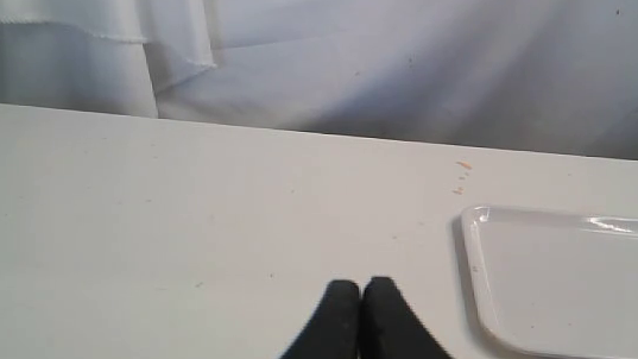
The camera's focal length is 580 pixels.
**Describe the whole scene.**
A mostly bare, pale tabletop has a white tray on its right side, partly cut off by the edge of the photo. A few small orange marks are on the table near the tray, and whitish fabric or sheeting hangs behind the table. The dark tips of a gripper show at the bottom.

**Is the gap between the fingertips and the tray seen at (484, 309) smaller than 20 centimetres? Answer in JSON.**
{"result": false}

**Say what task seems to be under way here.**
No clear task can be made out, as the gripper isn't visibly holding anything.

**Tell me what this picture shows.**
It shows a pale table with a white tray at the right, whitish sheeting behind it and dark gripper tips at the bottom.

